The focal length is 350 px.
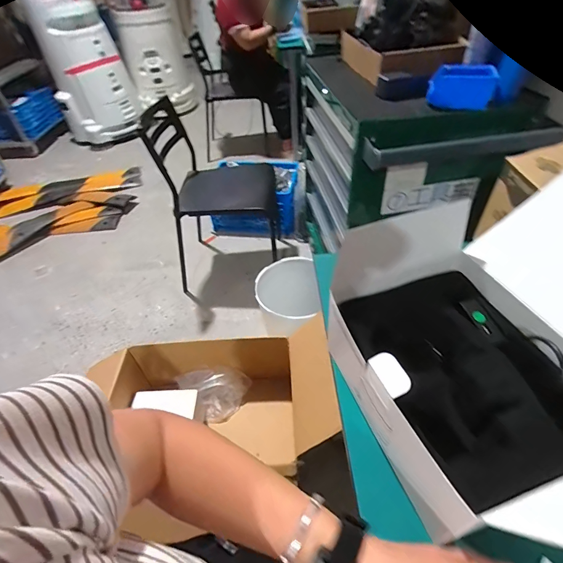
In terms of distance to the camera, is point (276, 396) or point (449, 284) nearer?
point (449, 284)

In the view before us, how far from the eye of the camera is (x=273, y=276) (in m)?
1.325

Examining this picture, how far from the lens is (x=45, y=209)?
7.944ft

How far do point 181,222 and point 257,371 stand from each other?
2.200 ft

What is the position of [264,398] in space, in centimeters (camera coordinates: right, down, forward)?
(-6.1, 42.2, 125.5)

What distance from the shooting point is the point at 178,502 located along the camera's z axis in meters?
0.304

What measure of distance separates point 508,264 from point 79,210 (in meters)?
2.460

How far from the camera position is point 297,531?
0.929 feet

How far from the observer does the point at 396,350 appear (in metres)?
0.515

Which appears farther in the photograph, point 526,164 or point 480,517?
point 526,164

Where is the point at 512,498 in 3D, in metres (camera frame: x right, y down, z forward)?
(0.184, 0.173, 0.278)

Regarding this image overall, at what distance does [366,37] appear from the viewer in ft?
3.384

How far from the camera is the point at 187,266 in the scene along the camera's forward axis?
170.4 centimetres

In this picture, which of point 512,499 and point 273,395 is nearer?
point 512,499

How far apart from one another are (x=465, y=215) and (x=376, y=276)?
5.55 inches

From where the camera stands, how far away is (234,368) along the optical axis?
1.240 m

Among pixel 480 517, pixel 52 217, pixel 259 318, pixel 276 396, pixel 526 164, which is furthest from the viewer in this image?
pixel 52 217

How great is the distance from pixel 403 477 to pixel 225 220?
5.341 ft

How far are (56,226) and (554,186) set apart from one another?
241.1cm

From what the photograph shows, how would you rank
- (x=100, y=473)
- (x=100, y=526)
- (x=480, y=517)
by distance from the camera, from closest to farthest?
(x=100, y=526) → (x=100, y=473) → (x=480, y=517)

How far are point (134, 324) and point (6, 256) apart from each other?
1.175 meters

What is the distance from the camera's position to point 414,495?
373 mm

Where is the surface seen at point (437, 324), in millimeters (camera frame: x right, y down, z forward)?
(225, 63, 504)
